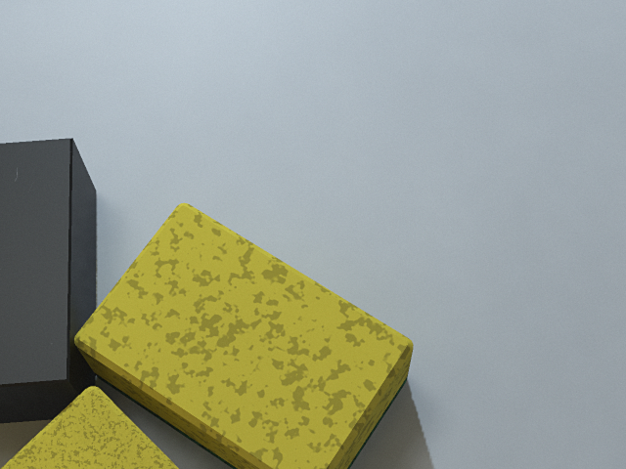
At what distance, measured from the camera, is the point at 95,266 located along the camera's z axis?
1.373 ft

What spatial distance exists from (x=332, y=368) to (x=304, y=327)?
0.65 inches

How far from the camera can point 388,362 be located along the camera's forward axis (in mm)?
363

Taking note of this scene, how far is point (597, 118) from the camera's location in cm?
44.2

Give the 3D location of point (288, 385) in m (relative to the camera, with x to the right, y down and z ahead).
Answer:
(-0.008, 0.048, 0.360)

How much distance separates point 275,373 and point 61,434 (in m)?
0.07

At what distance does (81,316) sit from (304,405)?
8.6cm

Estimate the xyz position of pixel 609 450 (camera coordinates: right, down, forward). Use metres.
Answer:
(0.103, 0.075, 0.389)

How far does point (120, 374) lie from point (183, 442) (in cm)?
4.3

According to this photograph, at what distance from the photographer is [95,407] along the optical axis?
1.178 ft

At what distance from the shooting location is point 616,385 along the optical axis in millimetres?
398

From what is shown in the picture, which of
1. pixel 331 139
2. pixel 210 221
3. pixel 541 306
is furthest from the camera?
pixel 331 139

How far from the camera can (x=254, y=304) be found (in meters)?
0.37

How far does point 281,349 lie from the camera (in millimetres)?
365

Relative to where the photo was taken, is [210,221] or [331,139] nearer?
[210,221]

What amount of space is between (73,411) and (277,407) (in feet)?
0.21

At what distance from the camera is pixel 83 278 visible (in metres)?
0.39

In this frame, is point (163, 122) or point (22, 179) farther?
point (163, 122)

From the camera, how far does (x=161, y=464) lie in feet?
1.15

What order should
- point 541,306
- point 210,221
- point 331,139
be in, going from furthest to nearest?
point 331,139
point 541,306
point 210,221

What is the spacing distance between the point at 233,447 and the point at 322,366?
0.04m

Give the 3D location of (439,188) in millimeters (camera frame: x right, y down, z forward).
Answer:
(49, -18, 431)
